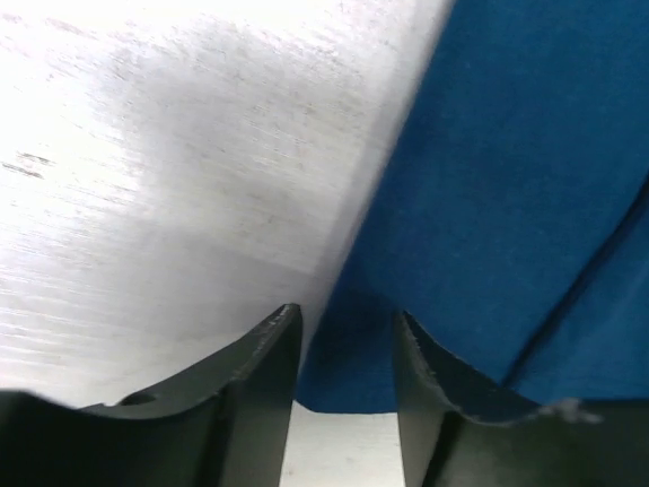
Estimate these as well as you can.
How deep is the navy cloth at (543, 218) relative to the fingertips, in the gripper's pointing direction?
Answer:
approximately 0.04 meters
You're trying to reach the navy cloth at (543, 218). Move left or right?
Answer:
right
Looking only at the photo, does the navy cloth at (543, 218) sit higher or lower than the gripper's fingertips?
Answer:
higher
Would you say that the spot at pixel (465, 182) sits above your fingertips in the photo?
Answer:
yes
